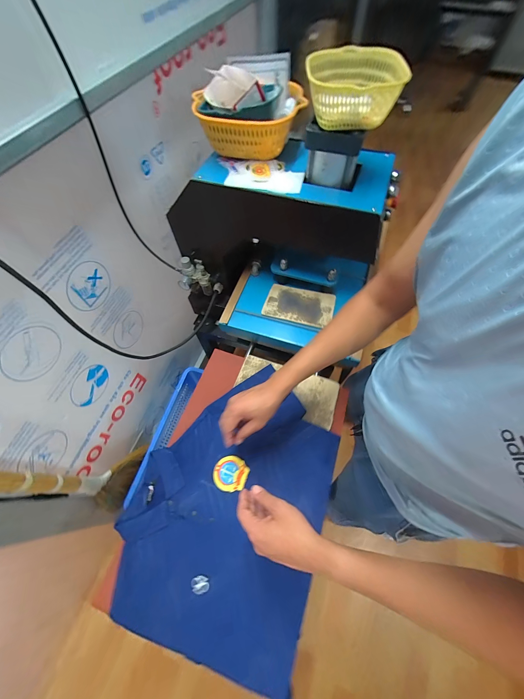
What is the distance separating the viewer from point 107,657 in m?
1.00

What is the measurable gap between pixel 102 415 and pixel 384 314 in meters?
0.90

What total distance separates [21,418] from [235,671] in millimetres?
673

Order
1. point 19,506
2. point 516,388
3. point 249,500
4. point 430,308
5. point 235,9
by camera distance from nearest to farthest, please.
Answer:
point 516,388 < point 430,308 < point 249,500 < point 19,506 < point 235,9

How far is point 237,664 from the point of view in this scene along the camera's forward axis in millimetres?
455

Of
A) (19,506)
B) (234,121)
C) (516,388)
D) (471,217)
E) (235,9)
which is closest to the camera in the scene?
(516,388)

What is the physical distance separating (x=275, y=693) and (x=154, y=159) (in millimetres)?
1212

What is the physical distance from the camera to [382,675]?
3.211 ft

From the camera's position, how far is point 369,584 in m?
0.31

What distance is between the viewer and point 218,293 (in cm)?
89.0

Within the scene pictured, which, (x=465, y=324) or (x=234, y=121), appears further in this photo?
(x=234, y=121)

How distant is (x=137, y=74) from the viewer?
577 mm

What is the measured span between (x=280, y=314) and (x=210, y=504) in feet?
1.66

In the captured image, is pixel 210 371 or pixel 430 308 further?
pixel 210 371

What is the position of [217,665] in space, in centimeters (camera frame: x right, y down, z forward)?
(-8.0, 56.7, 45.7)

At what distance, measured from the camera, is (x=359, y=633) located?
1032mm

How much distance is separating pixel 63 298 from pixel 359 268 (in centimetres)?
77.2

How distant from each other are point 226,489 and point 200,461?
8.8 cm

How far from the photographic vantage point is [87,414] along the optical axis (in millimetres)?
803

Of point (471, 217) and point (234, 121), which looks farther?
point (234, 121)

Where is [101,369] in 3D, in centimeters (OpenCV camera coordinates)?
(-49.6, 6.5, 80.1)

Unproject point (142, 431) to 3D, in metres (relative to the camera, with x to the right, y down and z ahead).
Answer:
(-0.517, 0.356, 1.116)

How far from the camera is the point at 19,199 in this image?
47.1 cm
